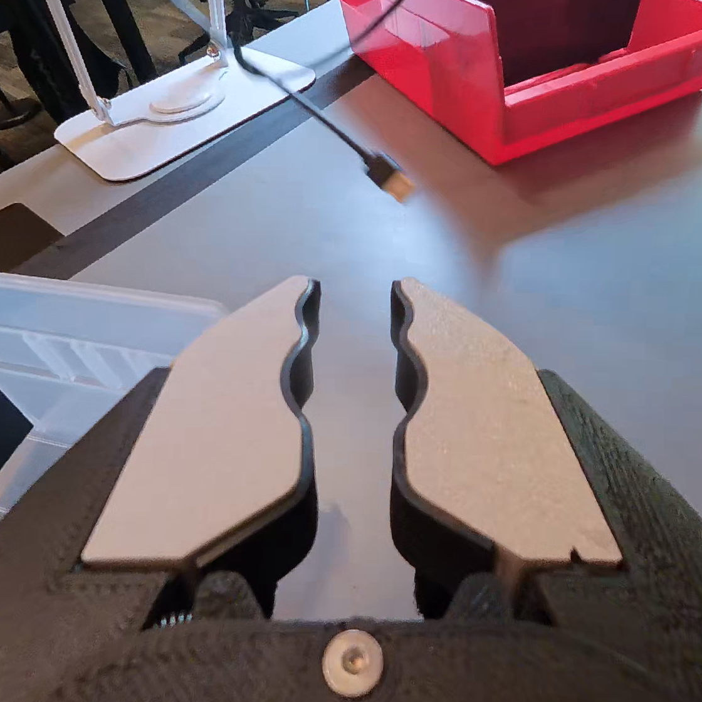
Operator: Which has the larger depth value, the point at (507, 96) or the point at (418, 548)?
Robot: the point at (507, 96)
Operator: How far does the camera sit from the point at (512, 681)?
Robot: approx. 2.0 in
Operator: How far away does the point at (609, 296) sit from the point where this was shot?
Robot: approx. 10.3 in
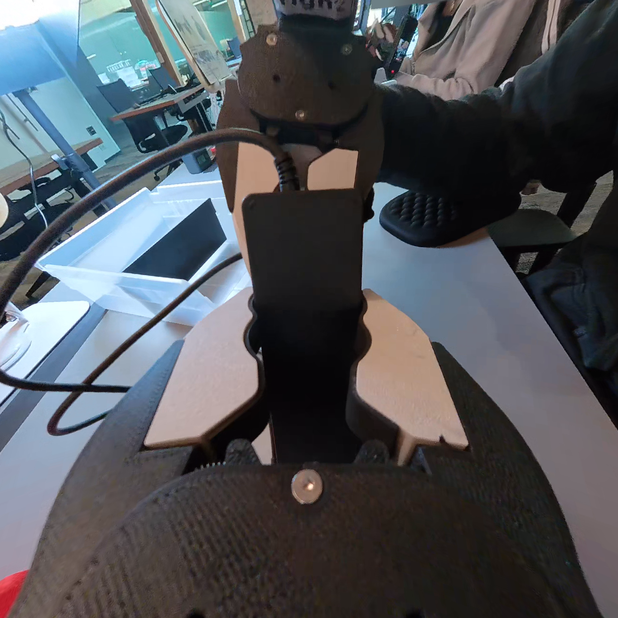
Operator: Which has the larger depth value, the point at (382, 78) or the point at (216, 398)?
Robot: the point at (382, 78)
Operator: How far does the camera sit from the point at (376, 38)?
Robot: approx. 27.0 in
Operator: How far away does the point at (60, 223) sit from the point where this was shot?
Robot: approx. 4.0 in
